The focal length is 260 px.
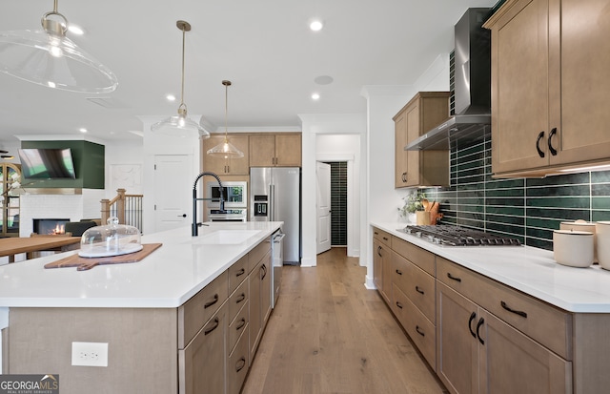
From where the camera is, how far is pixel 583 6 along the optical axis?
1.01 metres

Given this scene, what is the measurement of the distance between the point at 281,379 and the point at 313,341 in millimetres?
504

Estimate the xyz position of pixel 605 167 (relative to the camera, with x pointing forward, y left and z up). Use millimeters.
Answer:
(1169, -1358, 133)

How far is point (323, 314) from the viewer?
2648 millimetres

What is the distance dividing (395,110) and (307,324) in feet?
9.42

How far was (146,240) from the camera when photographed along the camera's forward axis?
1832 millimetres

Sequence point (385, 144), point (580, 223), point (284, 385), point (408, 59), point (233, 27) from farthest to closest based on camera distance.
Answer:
1. point (385, 144)
2. point (408, 59)
3. point (233, 27)
4. point (284, 385)
5. point (580, 223)

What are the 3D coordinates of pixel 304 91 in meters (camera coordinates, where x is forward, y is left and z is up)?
(3.54, 0.01, 1.45)

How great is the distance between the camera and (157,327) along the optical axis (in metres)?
0.80

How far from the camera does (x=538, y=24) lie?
4.01 feet

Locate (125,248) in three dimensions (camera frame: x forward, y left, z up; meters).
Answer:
(1.32, 0.91, -0.26)

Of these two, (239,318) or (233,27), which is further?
(233,27)

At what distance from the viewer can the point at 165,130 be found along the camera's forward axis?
2.42 meters

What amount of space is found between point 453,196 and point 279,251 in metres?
1.94

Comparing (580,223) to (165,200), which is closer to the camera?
(580,223)

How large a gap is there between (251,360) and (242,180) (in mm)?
3587

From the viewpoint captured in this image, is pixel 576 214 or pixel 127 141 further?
pixel 127 141

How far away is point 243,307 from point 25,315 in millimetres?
947

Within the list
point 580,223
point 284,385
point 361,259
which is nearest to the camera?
point 580,223

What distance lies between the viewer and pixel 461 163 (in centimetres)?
246

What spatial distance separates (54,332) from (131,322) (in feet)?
0.79

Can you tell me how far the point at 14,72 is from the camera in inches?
49.3

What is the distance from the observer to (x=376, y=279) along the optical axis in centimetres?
325
